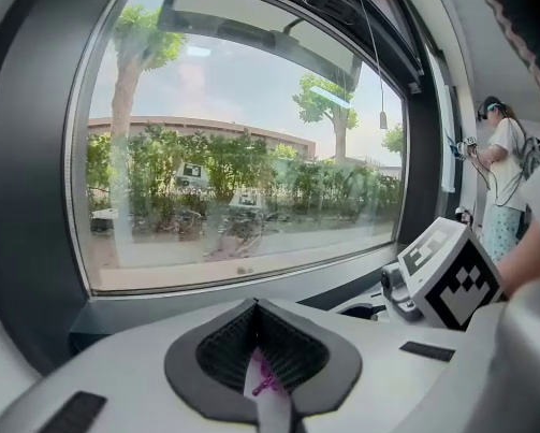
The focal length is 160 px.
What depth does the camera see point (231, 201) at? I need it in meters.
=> 0.252
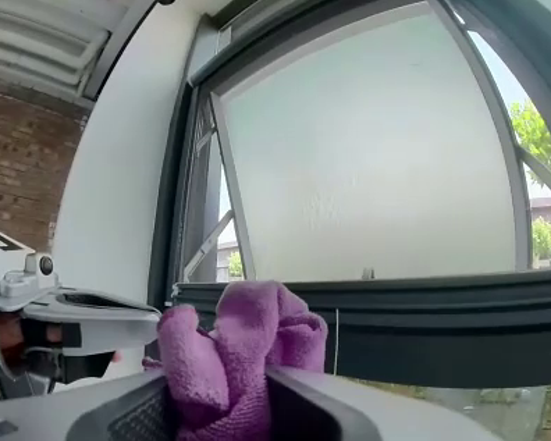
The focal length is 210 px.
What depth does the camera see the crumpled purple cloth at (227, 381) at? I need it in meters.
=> 0.064
